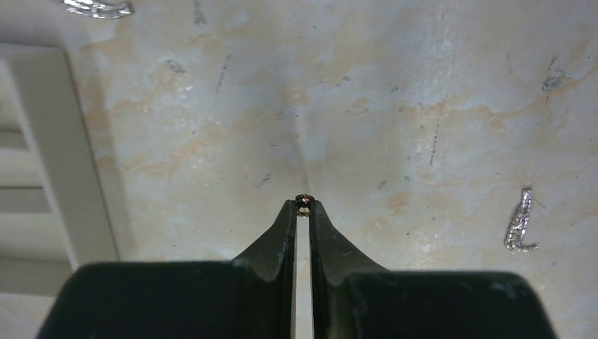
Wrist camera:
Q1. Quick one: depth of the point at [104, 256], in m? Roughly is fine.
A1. 0.18 m.

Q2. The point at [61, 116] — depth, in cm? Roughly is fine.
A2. 14 cm.

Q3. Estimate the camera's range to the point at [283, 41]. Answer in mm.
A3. 130 mm.

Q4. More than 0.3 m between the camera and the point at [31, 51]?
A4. Nope.

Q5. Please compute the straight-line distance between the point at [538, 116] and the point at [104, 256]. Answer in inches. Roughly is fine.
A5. 10 in.

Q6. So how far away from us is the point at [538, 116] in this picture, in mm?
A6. 139 mm.

